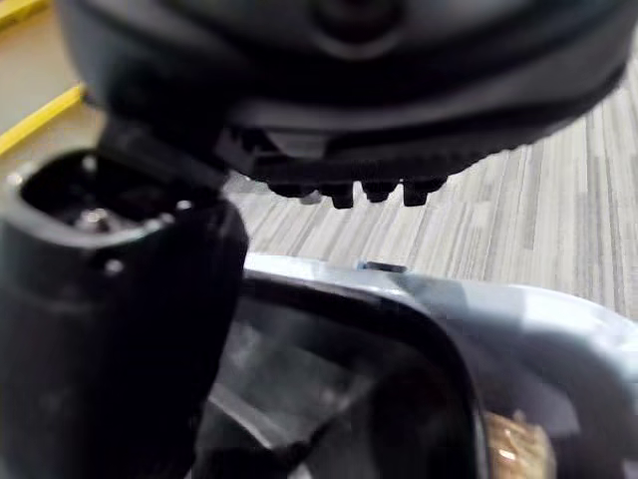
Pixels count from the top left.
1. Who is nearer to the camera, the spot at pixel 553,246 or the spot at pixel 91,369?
spot at pixel 91,369
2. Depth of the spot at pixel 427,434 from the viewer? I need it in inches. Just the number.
3.1
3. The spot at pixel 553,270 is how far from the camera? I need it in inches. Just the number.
24.2
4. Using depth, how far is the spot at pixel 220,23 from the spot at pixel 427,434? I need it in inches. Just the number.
3.8
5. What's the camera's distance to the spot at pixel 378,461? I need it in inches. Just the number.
3.5
